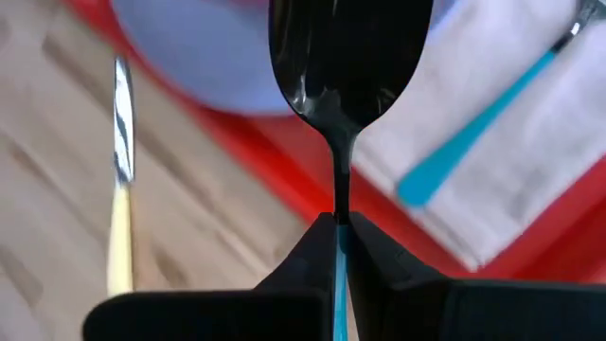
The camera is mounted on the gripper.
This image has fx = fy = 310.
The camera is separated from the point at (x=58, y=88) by 28 centimetres.
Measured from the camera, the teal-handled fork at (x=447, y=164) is 18 centimetres away.
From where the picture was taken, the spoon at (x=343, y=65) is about 9 centimetres away.
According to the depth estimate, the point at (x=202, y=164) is 24 centimetres from the camera.
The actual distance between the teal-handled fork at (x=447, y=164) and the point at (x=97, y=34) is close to 30 centimetres.
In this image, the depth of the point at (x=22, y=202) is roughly 30 centimetres.
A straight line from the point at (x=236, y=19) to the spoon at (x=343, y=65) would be 16 centimetres long.
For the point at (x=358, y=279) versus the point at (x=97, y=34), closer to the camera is the point at (x=358, y=279).
